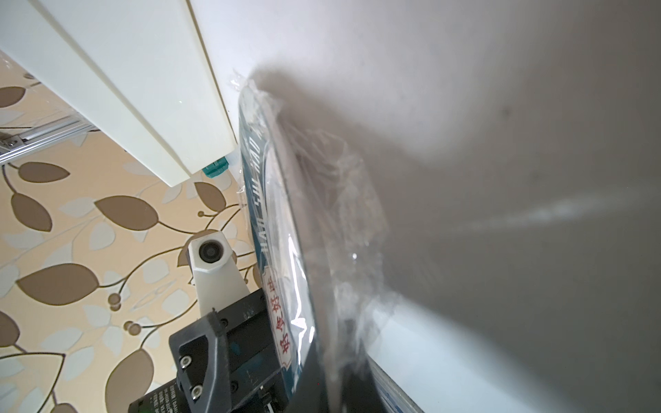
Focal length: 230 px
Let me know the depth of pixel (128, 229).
Approx. 658 mm.
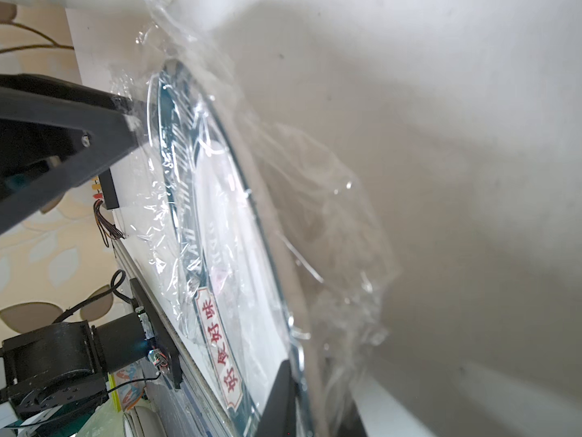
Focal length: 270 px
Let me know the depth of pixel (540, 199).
Approx. 46 mm.
